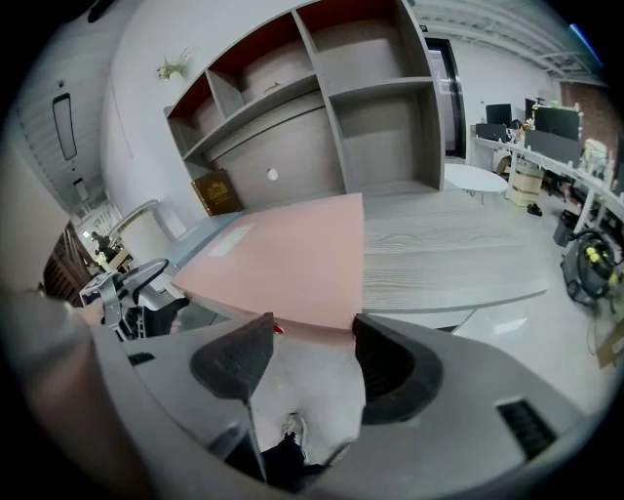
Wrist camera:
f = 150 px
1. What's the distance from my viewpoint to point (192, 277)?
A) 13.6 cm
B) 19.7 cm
B
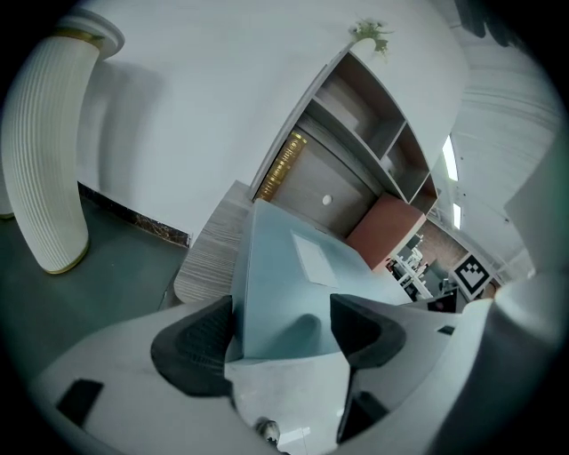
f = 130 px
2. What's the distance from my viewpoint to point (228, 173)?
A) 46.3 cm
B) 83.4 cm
A
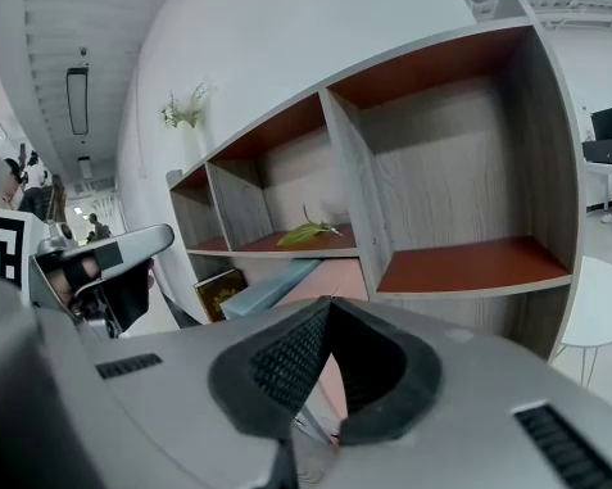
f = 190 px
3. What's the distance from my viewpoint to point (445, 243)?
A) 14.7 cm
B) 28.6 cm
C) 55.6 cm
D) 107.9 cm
B
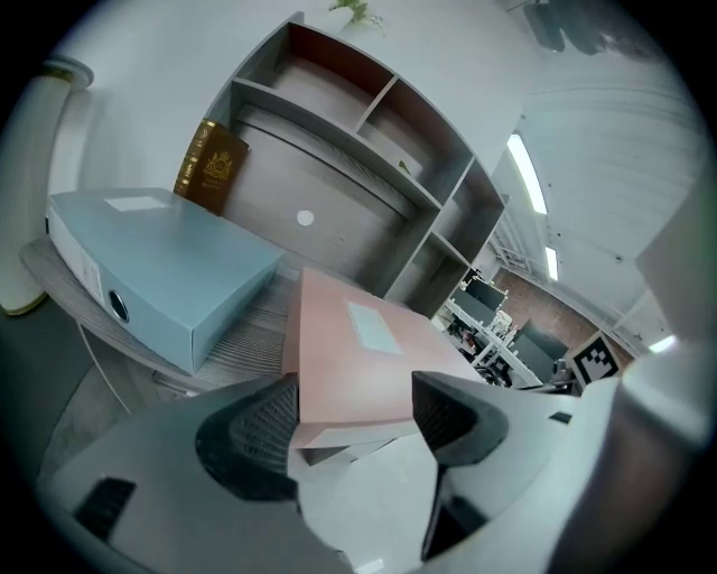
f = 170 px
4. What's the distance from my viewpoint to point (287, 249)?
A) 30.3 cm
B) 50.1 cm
B
